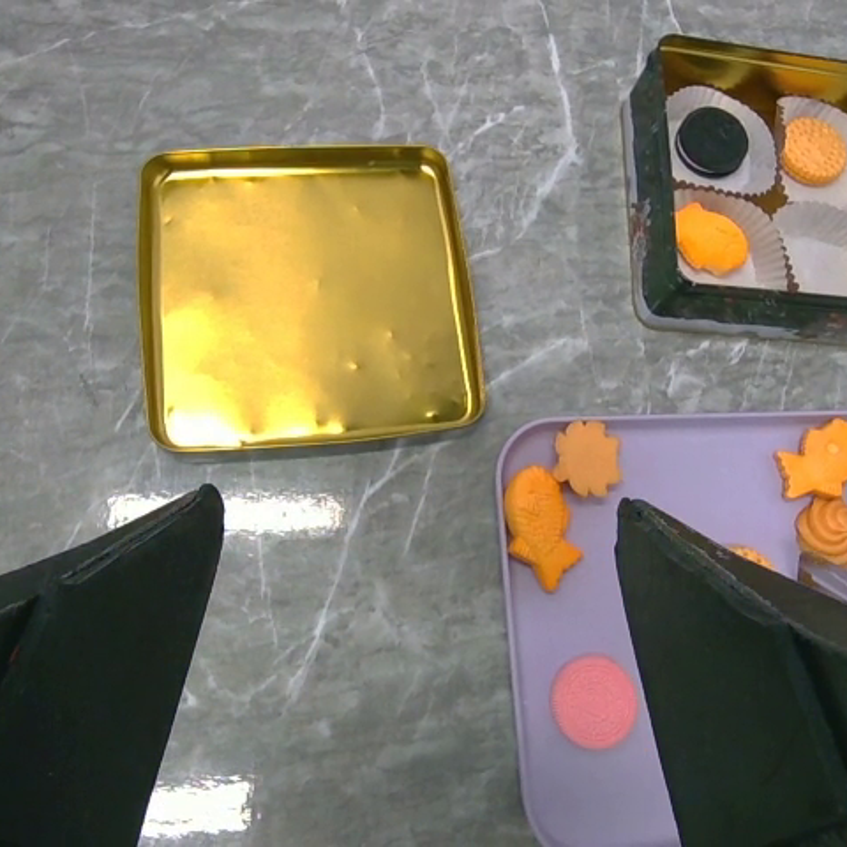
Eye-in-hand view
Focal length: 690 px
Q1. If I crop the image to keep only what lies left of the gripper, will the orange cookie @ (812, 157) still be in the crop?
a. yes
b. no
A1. b.

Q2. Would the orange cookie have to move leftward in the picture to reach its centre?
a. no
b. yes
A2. b.

